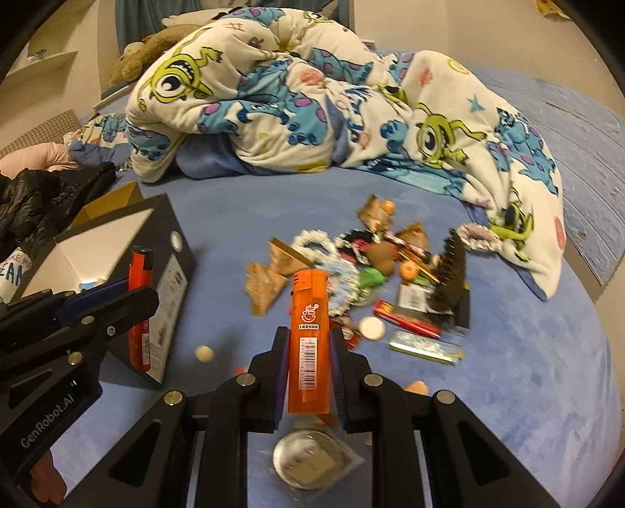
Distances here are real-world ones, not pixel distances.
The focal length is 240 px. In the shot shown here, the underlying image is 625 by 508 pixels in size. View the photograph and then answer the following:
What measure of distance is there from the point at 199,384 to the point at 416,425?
0.212m

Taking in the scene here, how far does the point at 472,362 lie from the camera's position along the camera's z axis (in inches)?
7.55

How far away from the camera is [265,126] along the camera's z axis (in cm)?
46.6

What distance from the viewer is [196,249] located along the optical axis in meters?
0.365

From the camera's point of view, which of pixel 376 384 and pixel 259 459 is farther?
pixel 259 459

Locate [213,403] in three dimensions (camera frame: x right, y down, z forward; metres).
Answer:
(-0.031, 0.044, 0.065)

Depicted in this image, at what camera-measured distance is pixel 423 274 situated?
28.2 centimetres

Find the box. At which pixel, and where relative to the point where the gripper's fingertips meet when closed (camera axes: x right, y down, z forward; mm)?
[164, 242], offset (-172, -68, 118)

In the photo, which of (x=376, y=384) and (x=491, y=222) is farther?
(x=491, y=222)

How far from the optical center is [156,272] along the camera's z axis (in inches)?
8.84

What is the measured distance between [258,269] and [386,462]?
232 millimetres

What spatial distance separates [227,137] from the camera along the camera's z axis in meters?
0.528

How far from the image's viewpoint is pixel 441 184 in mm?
437

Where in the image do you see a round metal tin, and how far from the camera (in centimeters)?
(308, 462), 14.4 centimeters

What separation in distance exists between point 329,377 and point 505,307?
0.269 meters

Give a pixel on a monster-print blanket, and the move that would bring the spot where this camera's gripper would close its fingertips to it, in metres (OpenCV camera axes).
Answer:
(312, 109), offset (0.009, -0.405, 0.335)

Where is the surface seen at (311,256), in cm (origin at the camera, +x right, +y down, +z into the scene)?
(0.4, -1.7, 30.5)

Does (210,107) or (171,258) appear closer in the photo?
(171,258)

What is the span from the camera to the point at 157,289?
0.224m

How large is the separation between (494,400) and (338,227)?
1.066ft

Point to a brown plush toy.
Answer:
(156, 51)

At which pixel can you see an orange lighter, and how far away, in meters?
(308, 344), 0.118 meters
